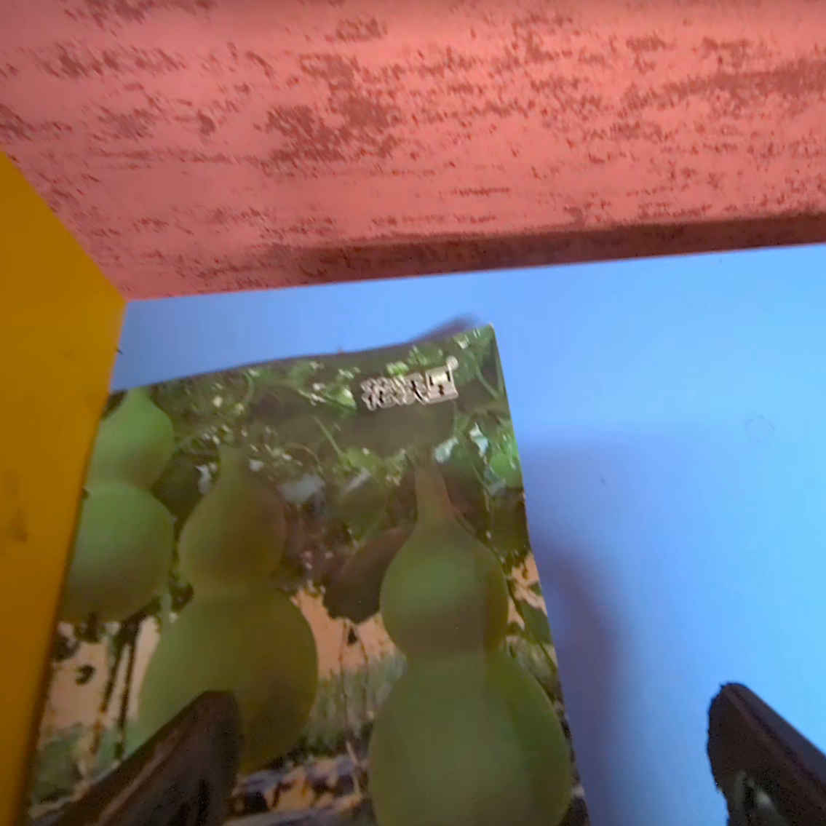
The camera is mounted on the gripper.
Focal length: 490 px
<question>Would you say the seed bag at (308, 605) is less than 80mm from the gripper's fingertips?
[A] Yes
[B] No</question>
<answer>[A]</answer>
